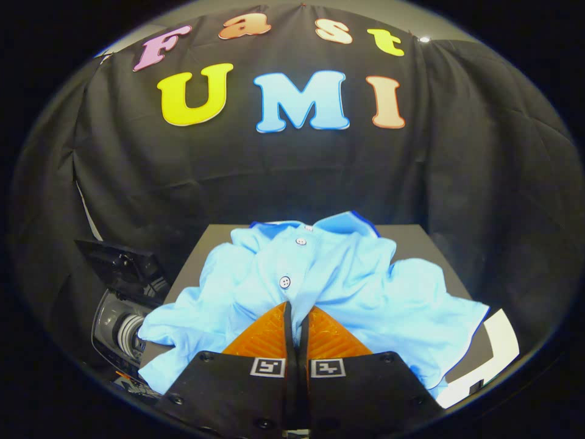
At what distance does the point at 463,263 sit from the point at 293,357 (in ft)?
3.27

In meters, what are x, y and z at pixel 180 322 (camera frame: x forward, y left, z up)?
(0.126, 0.099, -0.101)

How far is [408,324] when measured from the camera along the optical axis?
109 millimetres

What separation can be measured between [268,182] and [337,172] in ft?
0.95

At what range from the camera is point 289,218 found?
0.88 meters

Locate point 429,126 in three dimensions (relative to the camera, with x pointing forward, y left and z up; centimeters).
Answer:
(63.2, -61.9, 49.8)

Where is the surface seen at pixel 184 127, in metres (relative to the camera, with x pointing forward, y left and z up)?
(0.620, 0.445, 0.430)

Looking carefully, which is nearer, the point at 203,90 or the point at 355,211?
the point at 203,90

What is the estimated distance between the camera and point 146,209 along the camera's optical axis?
0.70m

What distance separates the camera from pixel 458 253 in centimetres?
66.2

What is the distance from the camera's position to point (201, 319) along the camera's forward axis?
0.432 feet

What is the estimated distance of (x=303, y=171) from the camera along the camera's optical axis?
30.65 inches

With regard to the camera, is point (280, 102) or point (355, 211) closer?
point (280, 102)

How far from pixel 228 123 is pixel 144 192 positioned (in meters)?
0.49

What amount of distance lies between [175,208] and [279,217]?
0.48 metres

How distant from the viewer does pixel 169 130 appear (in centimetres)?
60.6

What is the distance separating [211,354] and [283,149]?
0.77 metres

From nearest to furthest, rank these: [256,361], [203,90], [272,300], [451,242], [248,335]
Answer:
[256,361], [248,335], [272,300], [203,90], [451,242]

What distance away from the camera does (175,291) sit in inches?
7.84

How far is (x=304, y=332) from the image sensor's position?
0.315 ft

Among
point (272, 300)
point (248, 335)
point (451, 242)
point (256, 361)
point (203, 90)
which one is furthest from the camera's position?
point (451, 242)

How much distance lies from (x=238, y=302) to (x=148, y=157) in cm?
83.7

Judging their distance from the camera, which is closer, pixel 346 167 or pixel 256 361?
pixel 256 361
